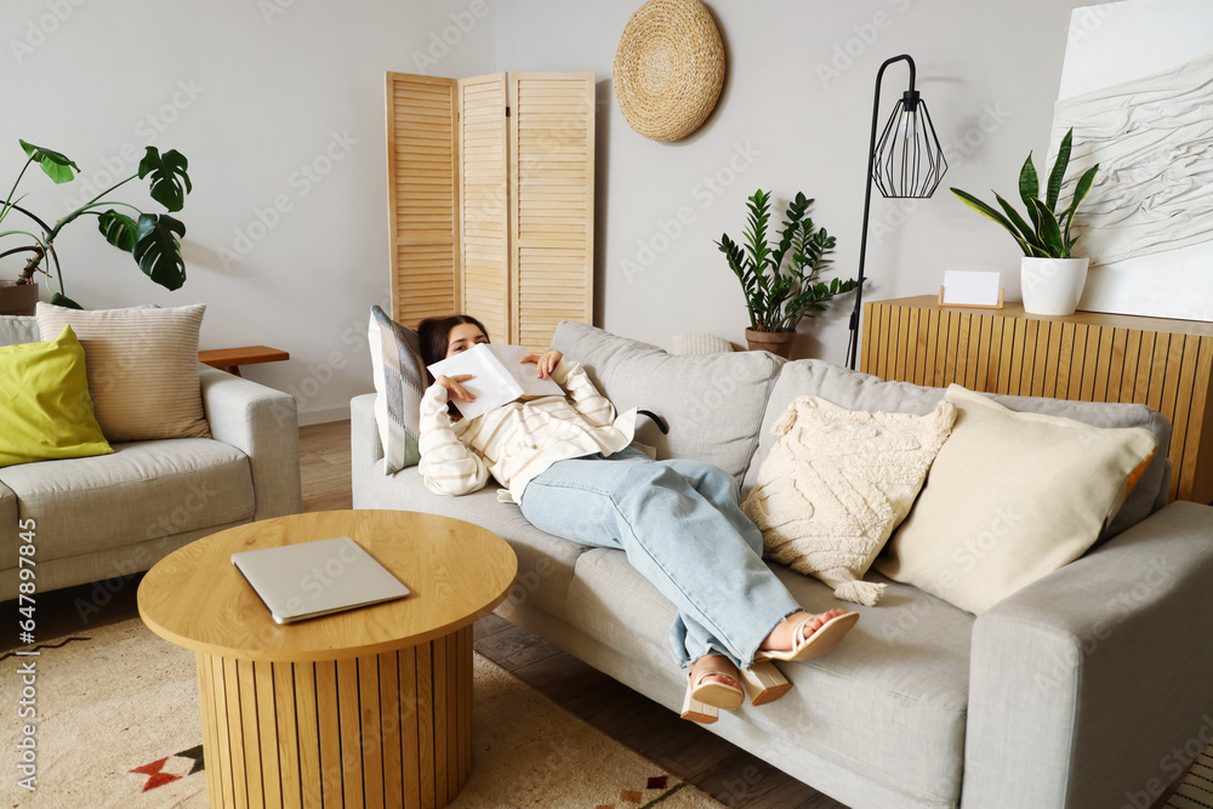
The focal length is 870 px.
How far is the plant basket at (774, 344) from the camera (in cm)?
349.8
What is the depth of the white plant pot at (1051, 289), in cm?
258.2
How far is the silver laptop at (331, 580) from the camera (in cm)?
156.6
